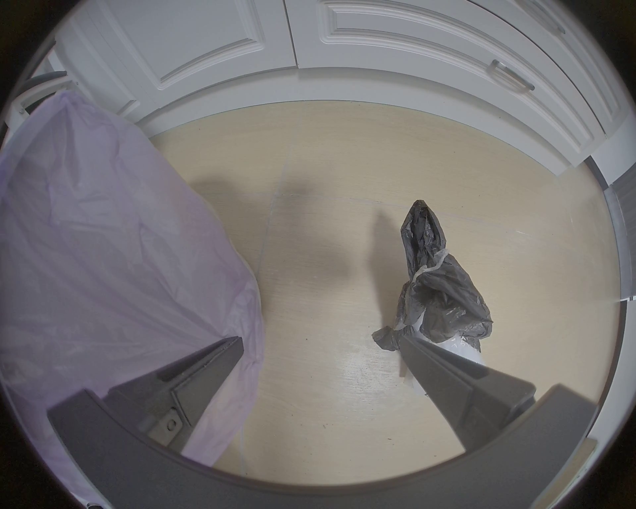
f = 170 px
Prompt: depth of the surface at <255, 209>
No need to be exact.
Response: About 25 cm.

Prompt: Range to the surface at <242, 108>? No need to be exact.
Response: About 32 cm.

Prompt: the surface at <316, 411> vs the surface at <249, 208>, which is further away
Response: The surface at <249, 208>.

Prompt: The surface at <358, 408> and the surface at <465, 229>: which of them is farther from the lens?
Response: The surface at <465, 229>.

Prompt: How far is the surface at <316, 205> from me, looking through this camera? No need to be exact.
Response: About 24 cm.

